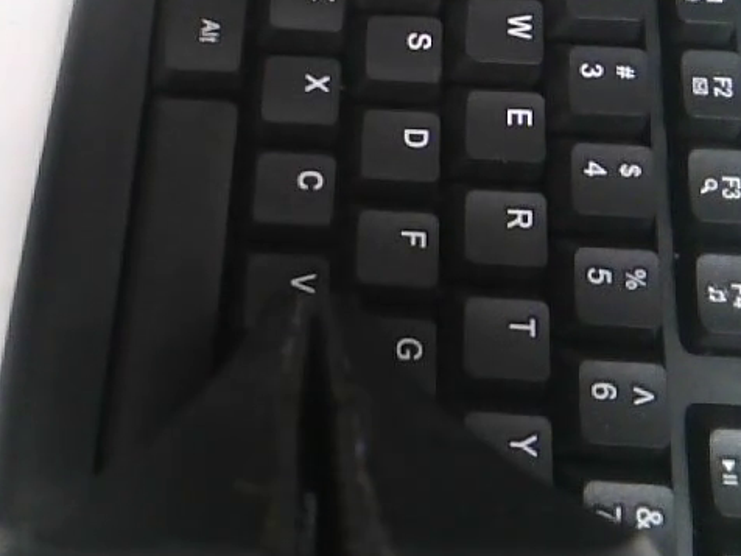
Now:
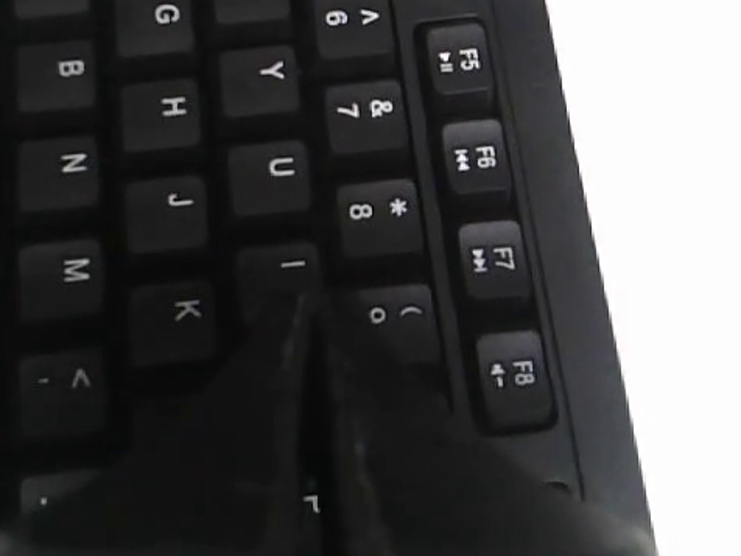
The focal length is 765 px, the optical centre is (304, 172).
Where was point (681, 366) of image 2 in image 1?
out of view
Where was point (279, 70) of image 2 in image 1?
[531, 445]
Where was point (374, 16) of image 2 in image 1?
[648, 396]
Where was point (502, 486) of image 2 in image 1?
on the gripper
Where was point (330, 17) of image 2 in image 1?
[597, 389]
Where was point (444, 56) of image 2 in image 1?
[727, 464]
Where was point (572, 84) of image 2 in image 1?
out of view
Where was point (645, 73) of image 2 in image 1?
out of view
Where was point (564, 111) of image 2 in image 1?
out of view
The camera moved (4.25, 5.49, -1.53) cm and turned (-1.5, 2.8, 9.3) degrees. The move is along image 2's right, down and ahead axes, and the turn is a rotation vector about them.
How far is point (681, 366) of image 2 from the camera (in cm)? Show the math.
Same point in image 1: out of view, so can't triangulate
Depth ~ 15.3 cm
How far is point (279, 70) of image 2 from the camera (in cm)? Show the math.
Same point in image 1: (531, 445)
Lens distortion: small
With the camera's turn undone = (531, 445) rotated by (1.5, -2.8, -9.3) degrees = (528, 383)
Parallax in y = 383 - 70 = 313 px
Pixels from centre = 383 - 172 = 211 px
Depth = (focal length * move down - pixels from centre * move ahead) / parallax = (765 * 5.49 - 211 * (-1.53)) / 313 = (4199.85 - (-322.83)) / 313 = 4522.68 / 313 = 14.4 cm
